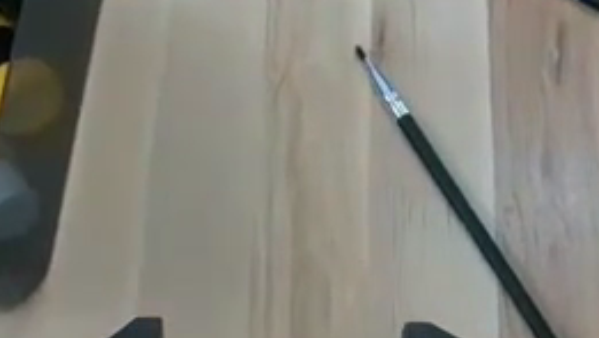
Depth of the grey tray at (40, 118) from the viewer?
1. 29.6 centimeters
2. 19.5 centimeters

1

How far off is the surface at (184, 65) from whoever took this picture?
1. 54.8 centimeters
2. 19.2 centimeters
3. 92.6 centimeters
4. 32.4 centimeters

4

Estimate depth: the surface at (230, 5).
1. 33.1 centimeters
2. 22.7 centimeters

1

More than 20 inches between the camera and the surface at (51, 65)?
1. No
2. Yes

1

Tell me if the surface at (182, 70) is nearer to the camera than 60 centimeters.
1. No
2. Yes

2

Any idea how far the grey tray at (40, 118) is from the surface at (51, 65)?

2.3 centimeters.

